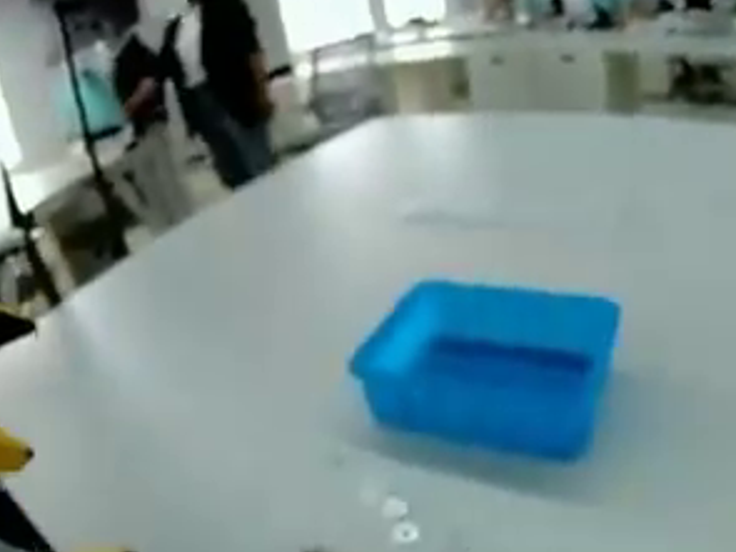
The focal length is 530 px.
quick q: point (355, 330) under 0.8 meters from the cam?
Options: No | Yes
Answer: Yes
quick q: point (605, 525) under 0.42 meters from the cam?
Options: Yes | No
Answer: Yes
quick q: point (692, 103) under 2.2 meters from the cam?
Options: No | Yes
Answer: No
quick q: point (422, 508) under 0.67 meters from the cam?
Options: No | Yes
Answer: Yes
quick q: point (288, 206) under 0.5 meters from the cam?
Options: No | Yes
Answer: No
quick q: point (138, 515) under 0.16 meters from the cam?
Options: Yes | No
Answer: No
